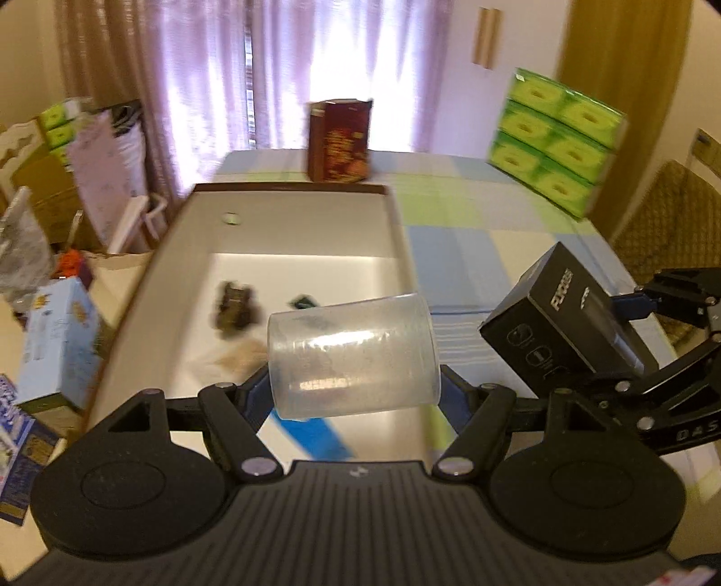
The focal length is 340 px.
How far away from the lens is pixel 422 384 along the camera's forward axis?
0.417ft

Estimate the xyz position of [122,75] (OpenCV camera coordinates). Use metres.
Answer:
(-1.110, -1.000, 1.038)

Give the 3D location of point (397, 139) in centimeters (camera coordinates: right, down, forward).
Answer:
(18.8, -73.2, 153.3)

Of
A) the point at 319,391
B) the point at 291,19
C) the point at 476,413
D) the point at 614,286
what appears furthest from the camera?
the point at 291,19

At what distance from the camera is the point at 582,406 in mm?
78

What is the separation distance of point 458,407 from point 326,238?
36.2 centimetres

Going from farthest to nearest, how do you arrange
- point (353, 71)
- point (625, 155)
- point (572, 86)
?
point (353, 71) > point (625, 155) > point (572, 86)

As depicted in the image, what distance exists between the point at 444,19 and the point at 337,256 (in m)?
1.341

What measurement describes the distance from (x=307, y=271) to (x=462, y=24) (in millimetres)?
1231

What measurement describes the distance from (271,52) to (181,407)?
152.7cm

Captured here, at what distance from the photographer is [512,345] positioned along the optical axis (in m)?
0.165

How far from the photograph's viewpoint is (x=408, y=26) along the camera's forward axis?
1.119m

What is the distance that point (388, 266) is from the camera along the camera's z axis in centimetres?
38.4

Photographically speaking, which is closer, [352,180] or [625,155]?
[352,180]

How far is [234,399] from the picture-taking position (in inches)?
4.11

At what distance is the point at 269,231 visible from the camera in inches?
17.02

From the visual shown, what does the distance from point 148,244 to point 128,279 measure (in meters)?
0.630

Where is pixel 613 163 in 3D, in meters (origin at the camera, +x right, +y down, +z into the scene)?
(0.805, -0.393, 0.782)

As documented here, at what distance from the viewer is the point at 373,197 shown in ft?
1.314

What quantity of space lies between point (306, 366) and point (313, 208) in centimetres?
31.3

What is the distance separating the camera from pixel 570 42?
0.511 metres

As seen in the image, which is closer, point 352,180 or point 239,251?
point 239,251

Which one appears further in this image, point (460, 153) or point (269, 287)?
point (460, 153)
